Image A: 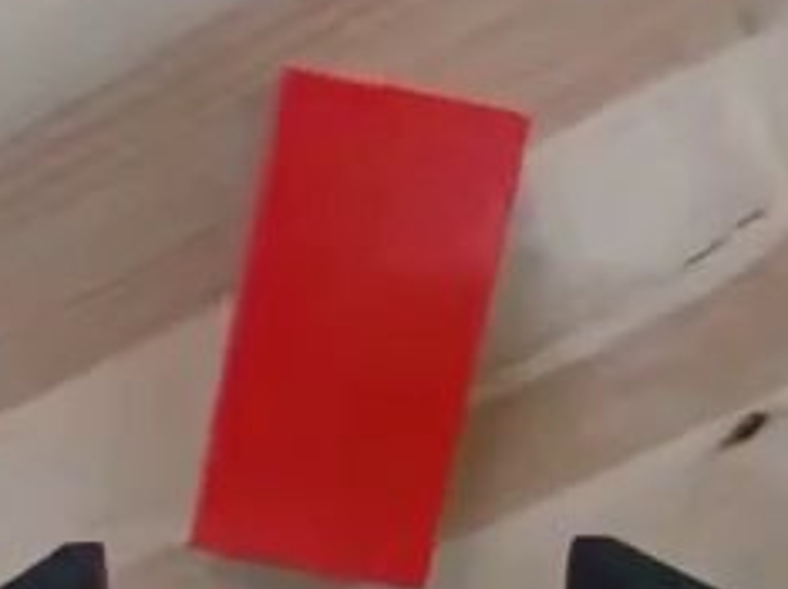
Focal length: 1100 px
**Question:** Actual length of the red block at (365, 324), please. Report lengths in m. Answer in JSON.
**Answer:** {"estimate_m": 0.061}

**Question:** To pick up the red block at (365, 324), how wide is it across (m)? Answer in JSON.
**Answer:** {"estimate_m": 0.031}

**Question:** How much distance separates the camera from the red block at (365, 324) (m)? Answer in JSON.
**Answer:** {"estimate_m": 0.135}

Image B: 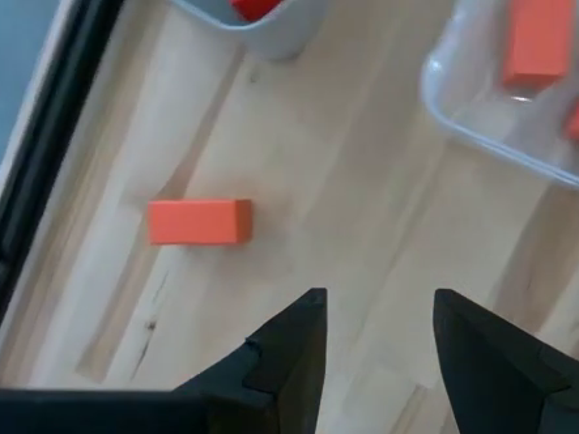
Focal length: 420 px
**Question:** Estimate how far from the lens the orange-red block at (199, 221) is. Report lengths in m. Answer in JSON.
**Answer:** {"estimate_m": 0.274}

